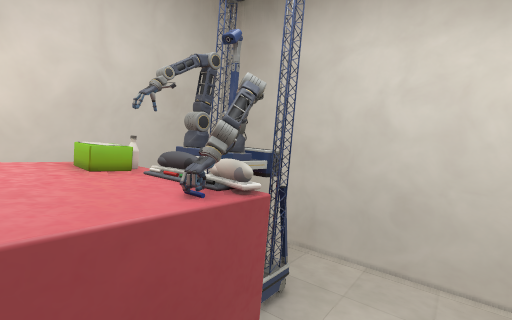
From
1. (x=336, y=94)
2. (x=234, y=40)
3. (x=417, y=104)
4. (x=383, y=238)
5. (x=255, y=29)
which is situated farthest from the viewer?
(x=255, y=29)

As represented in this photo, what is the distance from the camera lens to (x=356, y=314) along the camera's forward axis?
169.8cm

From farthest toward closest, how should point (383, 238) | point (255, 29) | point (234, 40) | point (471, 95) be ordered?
point (255, 29) > point (383, 238) > point (471, 95) > point (234, 40)

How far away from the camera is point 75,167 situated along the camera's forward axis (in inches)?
50.15

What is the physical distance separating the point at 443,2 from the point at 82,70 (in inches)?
102.87

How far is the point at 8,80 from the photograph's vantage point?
171.1cm

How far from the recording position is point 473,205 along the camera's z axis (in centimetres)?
197.9

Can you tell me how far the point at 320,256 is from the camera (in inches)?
100.04

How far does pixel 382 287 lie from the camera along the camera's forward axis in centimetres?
206.2

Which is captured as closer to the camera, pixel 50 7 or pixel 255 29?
pixel 50 7

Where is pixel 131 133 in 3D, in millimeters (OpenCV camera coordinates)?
(-1027, -219, 2382)

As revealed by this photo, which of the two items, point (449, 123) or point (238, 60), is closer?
point (238, 60)

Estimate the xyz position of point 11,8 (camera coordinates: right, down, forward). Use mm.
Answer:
(-1428, -885, 1686)

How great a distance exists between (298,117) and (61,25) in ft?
6.369

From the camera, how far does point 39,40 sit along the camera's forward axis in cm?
181.1

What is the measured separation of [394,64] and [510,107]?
797mm

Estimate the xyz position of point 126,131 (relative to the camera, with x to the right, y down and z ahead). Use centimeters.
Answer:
(-105.1, -23.1, 234.5)

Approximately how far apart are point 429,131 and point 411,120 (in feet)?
0.486

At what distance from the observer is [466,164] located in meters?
2.000

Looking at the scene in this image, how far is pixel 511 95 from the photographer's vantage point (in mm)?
1862

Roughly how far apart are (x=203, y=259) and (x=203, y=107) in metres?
1.032

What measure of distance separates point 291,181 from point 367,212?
0.740 m

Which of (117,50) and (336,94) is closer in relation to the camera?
(117,50)
